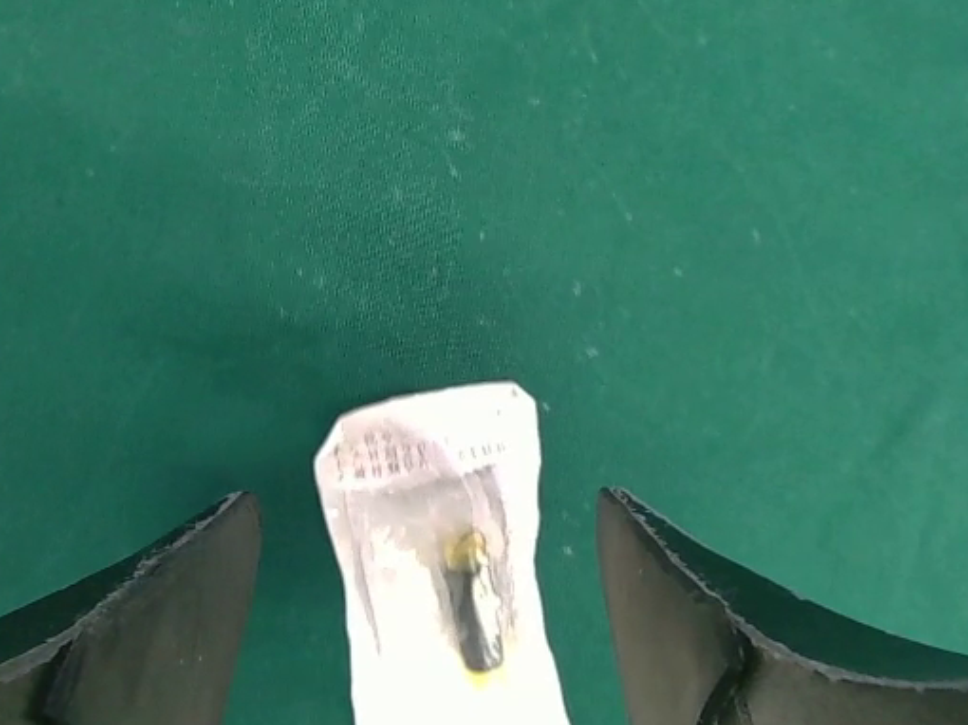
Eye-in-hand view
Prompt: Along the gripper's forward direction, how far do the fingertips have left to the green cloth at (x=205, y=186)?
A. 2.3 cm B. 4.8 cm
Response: B

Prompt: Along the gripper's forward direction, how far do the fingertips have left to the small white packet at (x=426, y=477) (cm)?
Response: 1.4 cm

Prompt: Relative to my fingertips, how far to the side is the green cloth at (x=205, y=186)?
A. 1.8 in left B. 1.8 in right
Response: A

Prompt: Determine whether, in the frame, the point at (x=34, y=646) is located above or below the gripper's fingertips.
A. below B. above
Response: A

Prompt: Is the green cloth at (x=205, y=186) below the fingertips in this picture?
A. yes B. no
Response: B

